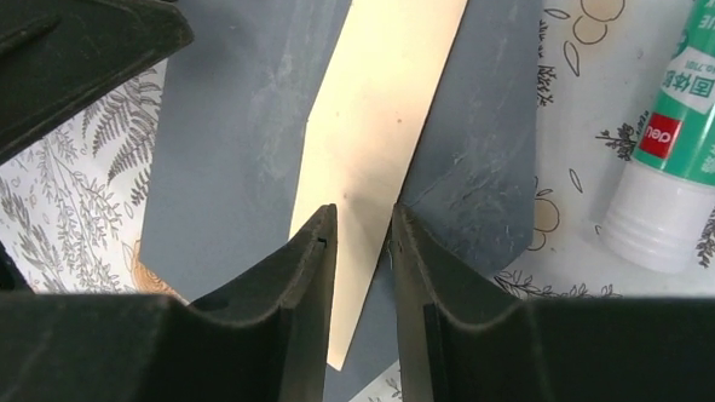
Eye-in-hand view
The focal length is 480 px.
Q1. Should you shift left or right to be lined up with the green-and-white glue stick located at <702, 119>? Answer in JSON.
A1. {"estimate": "right"}

